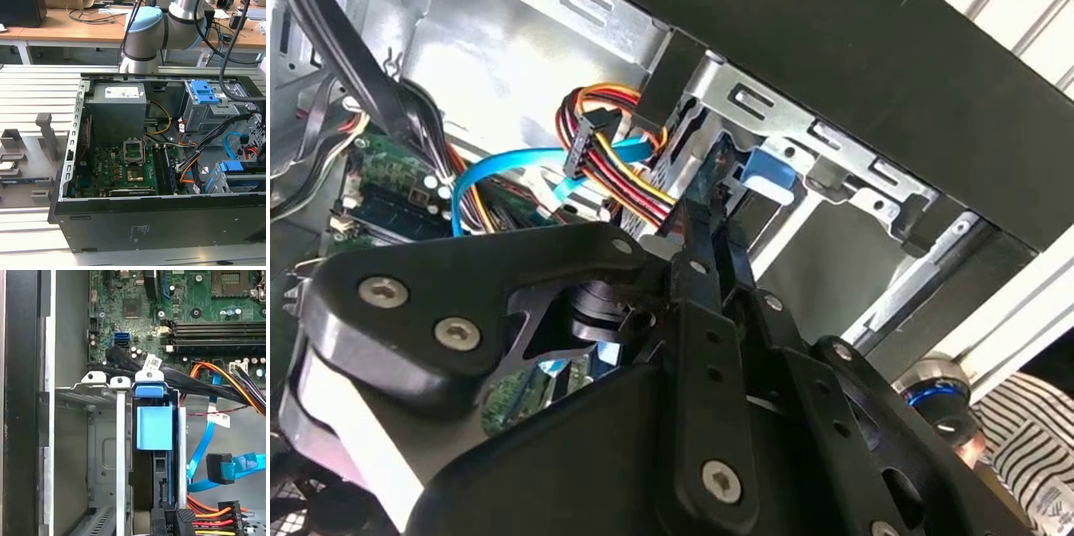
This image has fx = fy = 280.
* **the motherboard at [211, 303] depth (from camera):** 311 mm.
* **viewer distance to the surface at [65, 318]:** 245 mm.
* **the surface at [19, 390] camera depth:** 163 mm.
